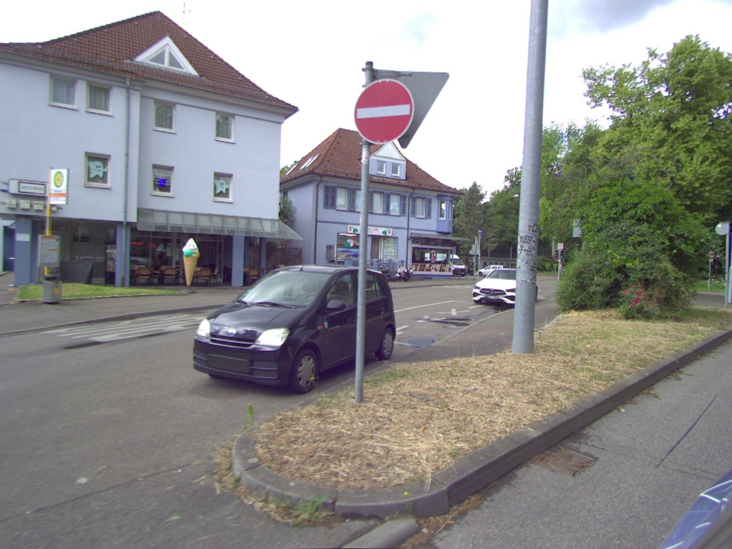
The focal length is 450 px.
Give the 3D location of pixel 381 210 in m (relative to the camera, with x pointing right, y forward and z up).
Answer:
(1.22, 35.56, 4.82)

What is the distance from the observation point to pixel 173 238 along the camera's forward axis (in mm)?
22592

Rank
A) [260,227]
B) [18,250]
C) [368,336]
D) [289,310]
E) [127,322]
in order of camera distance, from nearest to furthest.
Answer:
[289,310] → [368,336] → [127,322] → [18,250] → [260,227]

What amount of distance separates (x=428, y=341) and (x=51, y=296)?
10.1 m

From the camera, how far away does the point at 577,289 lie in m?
13.4

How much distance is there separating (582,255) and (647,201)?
93.1 inches

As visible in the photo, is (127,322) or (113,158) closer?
(127,322)

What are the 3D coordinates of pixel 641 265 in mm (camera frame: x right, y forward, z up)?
(6864, 11609, 233)

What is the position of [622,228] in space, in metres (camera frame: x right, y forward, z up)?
(6.82, 12.34, 1.17)

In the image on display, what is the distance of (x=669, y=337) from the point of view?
344 inches

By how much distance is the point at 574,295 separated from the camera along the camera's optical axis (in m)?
13.4

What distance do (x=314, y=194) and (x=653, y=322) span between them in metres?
24.9

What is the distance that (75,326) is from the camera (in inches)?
386

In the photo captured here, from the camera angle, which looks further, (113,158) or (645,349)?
(113,158)

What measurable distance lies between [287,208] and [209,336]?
3119cm

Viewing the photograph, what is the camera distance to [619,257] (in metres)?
12.1

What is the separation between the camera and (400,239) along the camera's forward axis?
36448 millimetres

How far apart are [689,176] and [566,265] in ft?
27.5

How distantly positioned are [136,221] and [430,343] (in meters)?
16.6

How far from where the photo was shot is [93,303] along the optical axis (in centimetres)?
1254

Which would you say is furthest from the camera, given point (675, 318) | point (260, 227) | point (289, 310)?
point (260, 227)

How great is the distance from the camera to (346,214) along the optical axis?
33835 millimetres
